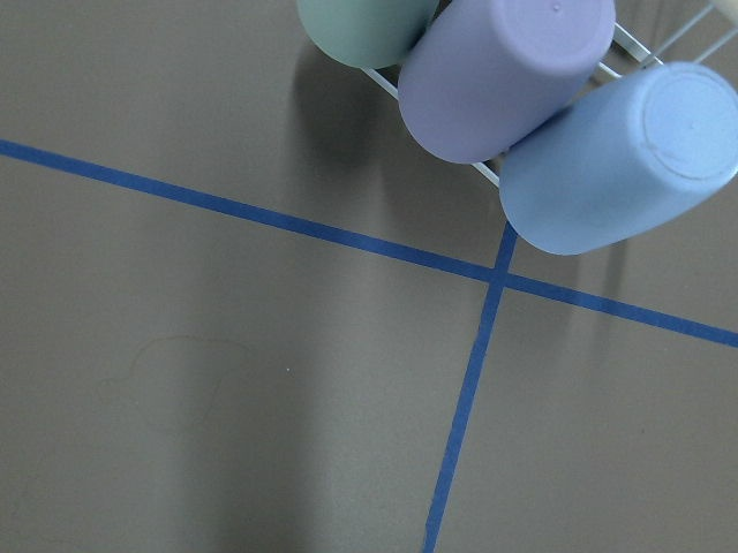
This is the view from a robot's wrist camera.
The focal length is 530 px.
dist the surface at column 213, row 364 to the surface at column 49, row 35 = 9.8 in
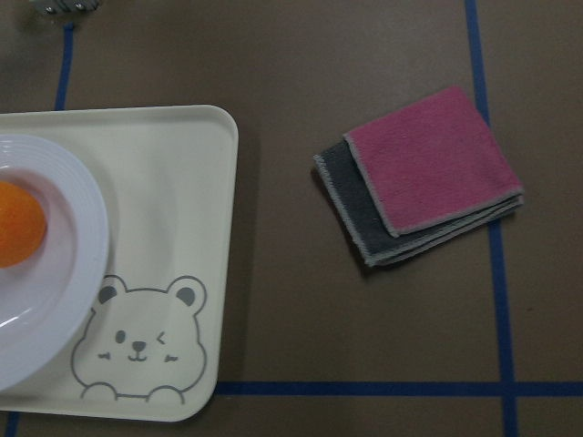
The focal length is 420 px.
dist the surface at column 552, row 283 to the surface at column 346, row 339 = 6.4 in
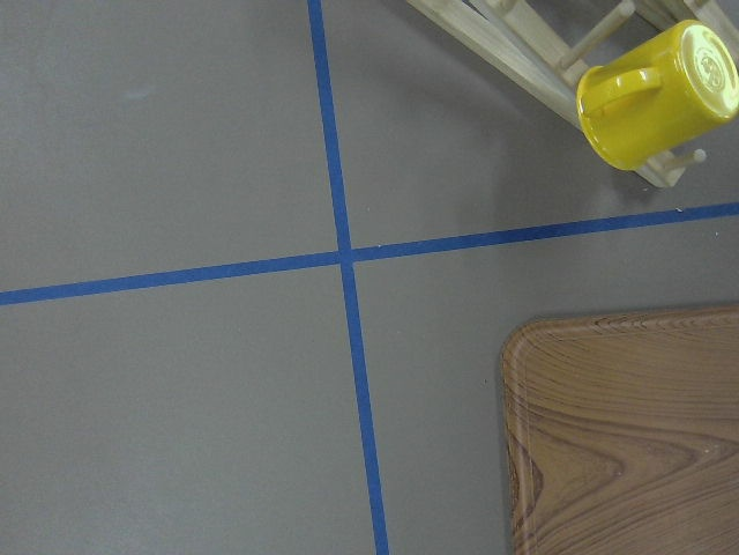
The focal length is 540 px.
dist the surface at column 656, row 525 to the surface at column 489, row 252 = 9.7 in
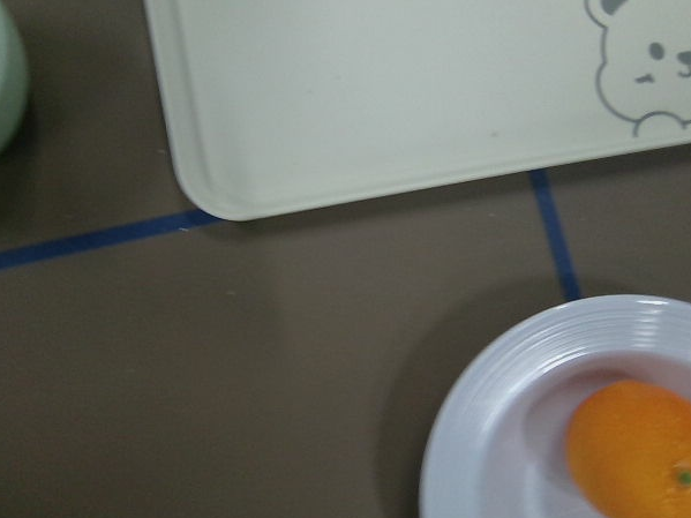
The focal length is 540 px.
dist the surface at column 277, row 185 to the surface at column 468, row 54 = 5.5 in
